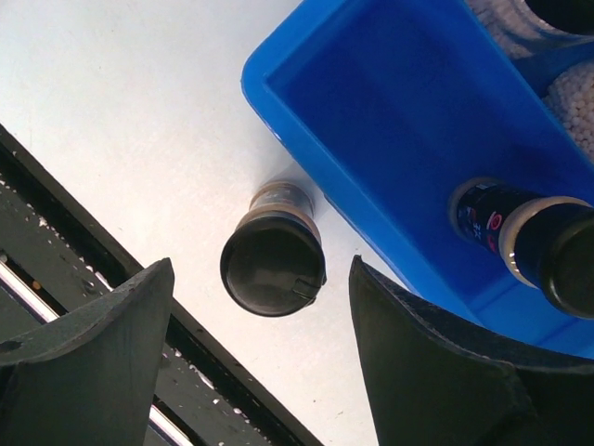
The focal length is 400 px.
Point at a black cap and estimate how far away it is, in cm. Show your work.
Location: (273, 264)
Endpoints: (226, 289), (319, 243)
Size in the image = sqrt((319 - 226)^2 + (289 - 243)^2) = 104 px
Real size: about 4.0 cm
Depth = focal length * real size / size in the image = 400 * 4.0 / 104 = 15.4 cm
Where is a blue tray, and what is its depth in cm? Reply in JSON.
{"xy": [398, 106], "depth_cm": 23.0}
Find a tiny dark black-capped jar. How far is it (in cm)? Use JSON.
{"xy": [574, 248], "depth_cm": 13.8}
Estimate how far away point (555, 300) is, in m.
0.144
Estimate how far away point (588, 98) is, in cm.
18.4
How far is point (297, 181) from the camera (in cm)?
25.2
